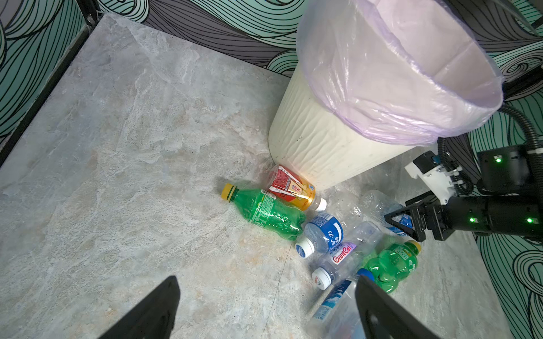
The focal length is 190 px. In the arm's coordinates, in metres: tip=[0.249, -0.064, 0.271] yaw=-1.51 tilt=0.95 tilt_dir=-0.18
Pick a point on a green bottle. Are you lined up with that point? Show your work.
Green bottle: at (264, 211)
Spot straight below the gripper: (214, 276)
Error right in the picture: about 0.070 m
Error up in the picture: about 0.095 m
Picture right, in the arm's axes = (cos(yaw), sin(yaw)) = (cos(-1.51), sin(-1.51)) = (0.061, -0.998)
Picture up, in the arm's axes = (-sin(yaw), cos(yaw)) = (0.998, 0.061)
Move = error right * picture right + error up * picture up = 0.070 * (0.061, -0.998) + 0.095 * (0.998, 0.061) = (0.099, -0.064) m
Target = tip + move = (0.249, -0.064) + (0.099, -0.064) = (0.348, -0.128) m
Distance to move = sqrt(0.099^2 + (-0.064)^2) = 0.118 m
Lined up (within 0.02 m)? 0.118 >= 0.02, so no
